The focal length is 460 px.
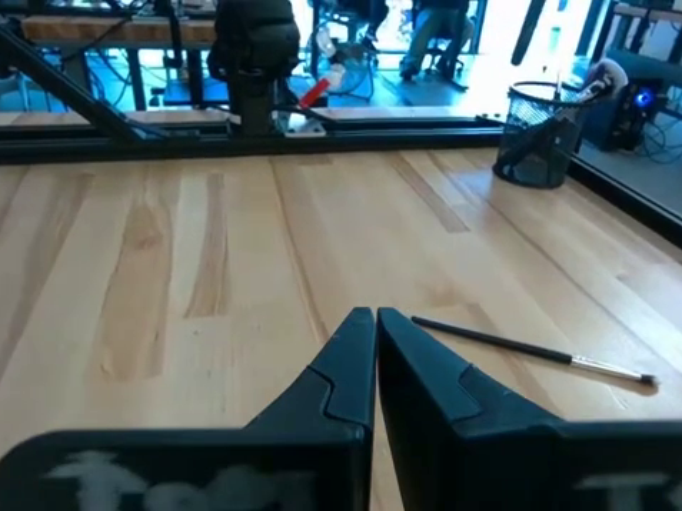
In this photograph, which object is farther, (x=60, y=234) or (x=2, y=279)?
(x=60, y=234)

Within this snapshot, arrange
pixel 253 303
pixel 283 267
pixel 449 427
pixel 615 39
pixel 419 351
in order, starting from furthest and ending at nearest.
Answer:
pixel 615 39
pixel 283 267
pixel 253 303
pixel 419 351
pixel 449 427

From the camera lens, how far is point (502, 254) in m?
0.399

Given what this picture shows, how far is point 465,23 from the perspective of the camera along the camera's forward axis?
157.66 inches

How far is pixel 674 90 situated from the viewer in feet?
10.016

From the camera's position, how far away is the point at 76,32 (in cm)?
126.3

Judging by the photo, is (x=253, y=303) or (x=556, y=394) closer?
(x=556, y=394)

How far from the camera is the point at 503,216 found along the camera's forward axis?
17.98 inches

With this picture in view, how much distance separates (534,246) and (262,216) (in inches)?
9.67

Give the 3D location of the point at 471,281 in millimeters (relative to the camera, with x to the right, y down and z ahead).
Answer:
(101, 20, 362)

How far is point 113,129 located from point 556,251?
0.462 m

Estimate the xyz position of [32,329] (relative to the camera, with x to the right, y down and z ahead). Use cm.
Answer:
(-19.5, 4.7, 29.2)

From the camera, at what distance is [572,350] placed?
30.6cm

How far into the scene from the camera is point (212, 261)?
36.5cm

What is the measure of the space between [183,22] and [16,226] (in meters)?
1.139

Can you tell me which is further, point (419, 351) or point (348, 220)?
point (348, 220)

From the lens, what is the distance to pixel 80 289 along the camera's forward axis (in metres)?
0.327

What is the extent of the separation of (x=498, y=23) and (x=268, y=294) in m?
4.708

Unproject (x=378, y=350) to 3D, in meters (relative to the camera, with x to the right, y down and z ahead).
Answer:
(0.007, 0.018, 0.090)

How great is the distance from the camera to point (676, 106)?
120.36 inches

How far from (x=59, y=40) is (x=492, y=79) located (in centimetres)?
370.9

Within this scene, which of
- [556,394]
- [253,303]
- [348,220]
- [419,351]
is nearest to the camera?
[419,351]

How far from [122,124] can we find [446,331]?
1.328ft
